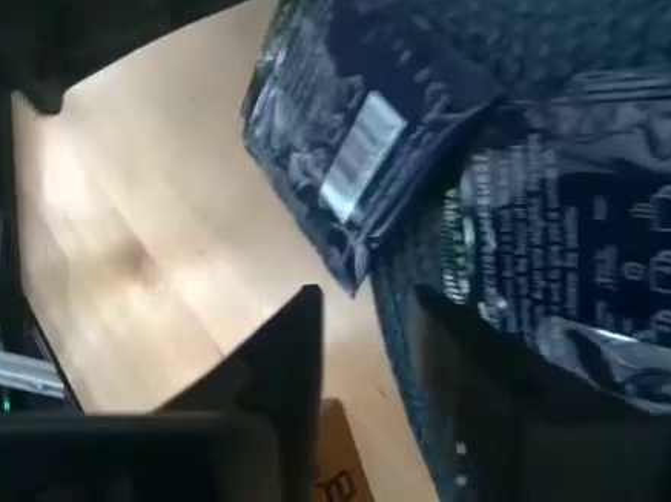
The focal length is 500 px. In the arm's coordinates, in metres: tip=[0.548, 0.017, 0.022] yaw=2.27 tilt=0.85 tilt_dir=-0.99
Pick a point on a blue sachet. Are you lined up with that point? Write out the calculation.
Blue sachet: pixel (622, 287)
Spot straight below the gripper: (433, 286)
Error right in the image ≈ 0.040 m
Error up in the image ≈ 0.012 m
Image right, in the arm's axes = (cos(yaw), sin(yaw)) = (cos(2.27), sin(2.27)) = (-0.644, 0.765)
Image up, in the arm's axes = (-sin(yaw), cos(yaw)) = (-0.765, -0.644)
Move = error right · image right + error up · image up = 0.040 · (-0.644, 0.765) + 0.012 · (-0.765, -0.644) = (-0.035, 0.023) m
New position = tip + move = (0.548, 0.017) + (-0.035, 0.023) = (0.513, 0.040) m
Distance to move = √((-0.035)² + 0.023²) = 0.042 m
Lined up (within 0.02 m)? 0.042 ≥ 0.02, so no
